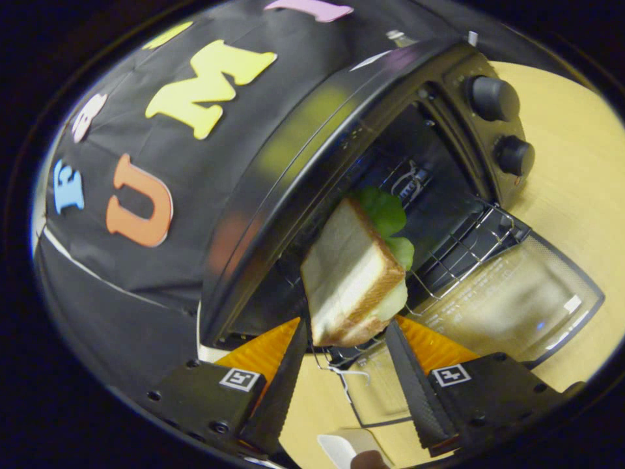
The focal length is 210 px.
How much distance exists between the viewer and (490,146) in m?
0.100

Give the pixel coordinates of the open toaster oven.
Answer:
(378,162)

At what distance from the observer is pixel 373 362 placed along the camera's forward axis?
218 mm

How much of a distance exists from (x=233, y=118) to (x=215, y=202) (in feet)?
0.944

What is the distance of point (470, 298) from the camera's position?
168 mm

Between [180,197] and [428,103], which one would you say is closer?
[428,103]

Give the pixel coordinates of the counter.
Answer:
[586, 195]

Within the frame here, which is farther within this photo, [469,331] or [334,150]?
[469,331]

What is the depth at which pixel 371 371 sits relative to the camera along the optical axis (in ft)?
0.694

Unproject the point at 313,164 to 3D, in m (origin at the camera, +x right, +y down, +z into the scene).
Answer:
(0.000, -0.035, 0.090)

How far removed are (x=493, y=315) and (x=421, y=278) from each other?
0.307 feet

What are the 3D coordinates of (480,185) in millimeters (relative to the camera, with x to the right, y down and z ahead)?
(137, -50, 132)

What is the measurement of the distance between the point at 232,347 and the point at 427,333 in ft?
0.521

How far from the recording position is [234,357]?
0.091 m

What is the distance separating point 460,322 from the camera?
0.535 feet

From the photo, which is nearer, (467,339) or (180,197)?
(467,339)

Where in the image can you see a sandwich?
(352, 277)

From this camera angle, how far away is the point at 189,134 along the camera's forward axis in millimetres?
486

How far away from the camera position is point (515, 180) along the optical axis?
0.418 feet

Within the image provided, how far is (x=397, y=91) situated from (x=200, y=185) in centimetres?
62.9
